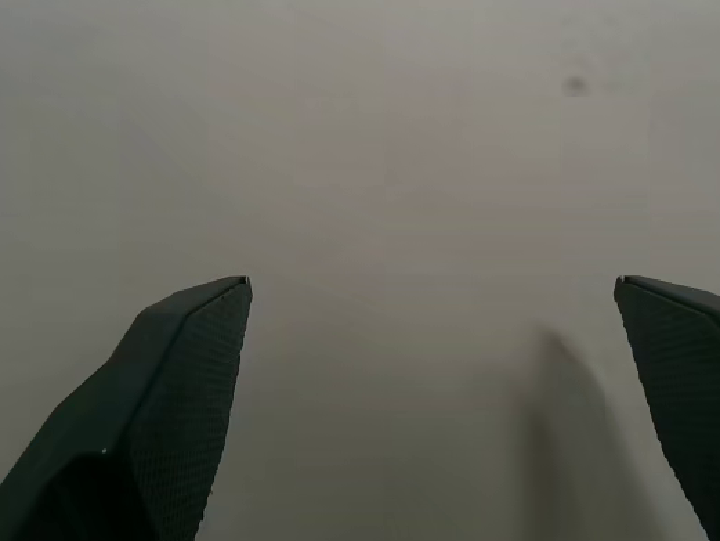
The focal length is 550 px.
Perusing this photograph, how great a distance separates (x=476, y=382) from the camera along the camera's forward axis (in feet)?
0.334

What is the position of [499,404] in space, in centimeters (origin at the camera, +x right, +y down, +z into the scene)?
(2.6, 2.5, 10.0)

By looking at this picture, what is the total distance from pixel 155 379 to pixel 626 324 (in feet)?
0.242

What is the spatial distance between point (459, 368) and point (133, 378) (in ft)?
0.194

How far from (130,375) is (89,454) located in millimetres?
10

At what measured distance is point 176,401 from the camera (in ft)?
0.225

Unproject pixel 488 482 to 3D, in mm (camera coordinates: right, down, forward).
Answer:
(21, 35, 91)

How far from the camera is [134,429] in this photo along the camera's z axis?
0.061 m

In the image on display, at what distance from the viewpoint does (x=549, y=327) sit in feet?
0.357

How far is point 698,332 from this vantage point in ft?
0.237

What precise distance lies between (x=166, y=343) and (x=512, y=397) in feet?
0.205

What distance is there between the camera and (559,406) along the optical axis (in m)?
0.100

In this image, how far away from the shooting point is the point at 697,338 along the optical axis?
0.239 ft

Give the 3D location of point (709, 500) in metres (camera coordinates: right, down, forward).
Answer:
(0.046, 0.030, 0.070)

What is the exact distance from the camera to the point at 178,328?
0.235ft

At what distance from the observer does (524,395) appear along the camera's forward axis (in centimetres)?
10.1

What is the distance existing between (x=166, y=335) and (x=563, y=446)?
0.225ft
